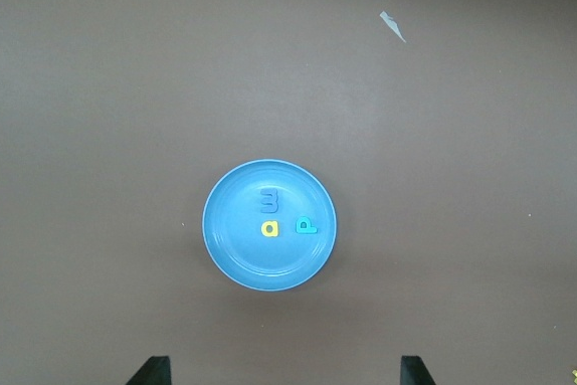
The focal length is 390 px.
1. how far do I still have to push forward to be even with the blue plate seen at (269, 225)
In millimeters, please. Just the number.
430
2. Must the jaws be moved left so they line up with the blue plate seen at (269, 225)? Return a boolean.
true
